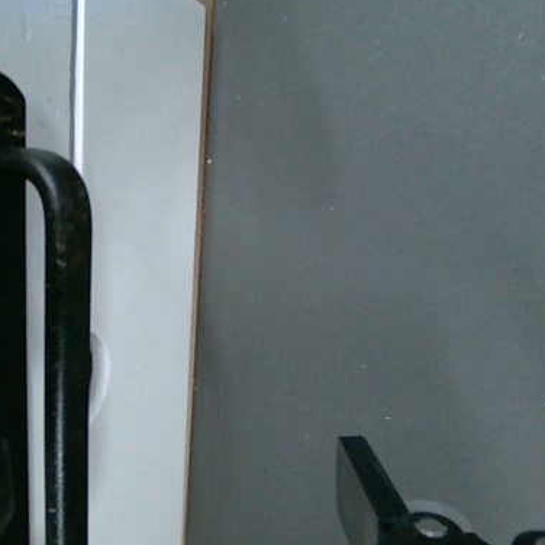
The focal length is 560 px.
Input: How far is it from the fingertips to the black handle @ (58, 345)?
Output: 5.2 centimetres
